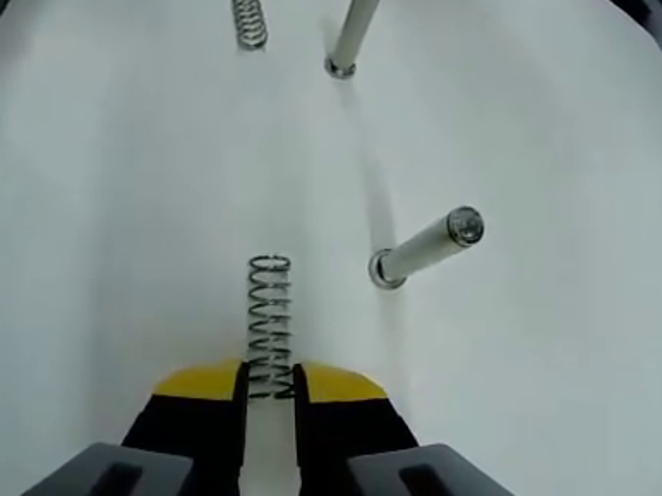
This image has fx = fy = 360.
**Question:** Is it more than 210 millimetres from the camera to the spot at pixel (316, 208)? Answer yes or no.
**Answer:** No

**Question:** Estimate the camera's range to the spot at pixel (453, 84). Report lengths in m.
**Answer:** Around 0.196 metres

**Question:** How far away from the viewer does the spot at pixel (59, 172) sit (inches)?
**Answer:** Around 4.8 inches

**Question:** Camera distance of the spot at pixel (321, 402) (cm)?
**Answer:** Around 9.0 centimetres

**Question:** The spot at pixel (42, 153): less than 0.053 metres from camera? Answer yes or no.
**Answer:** No

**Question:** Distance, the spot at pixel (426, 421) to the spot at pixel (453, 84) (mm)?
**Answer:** Around 182 millimetres

